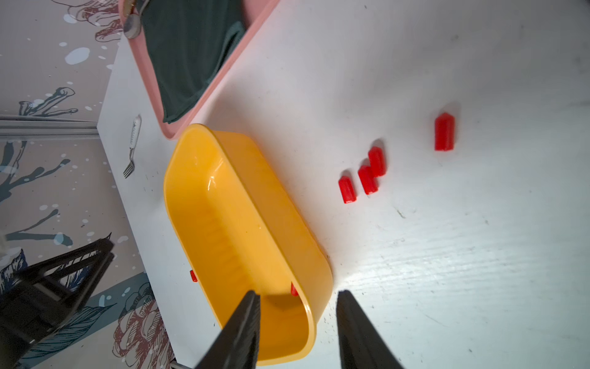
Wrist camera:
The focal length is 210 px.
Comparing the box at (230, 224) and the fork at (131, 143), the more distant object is the fork.
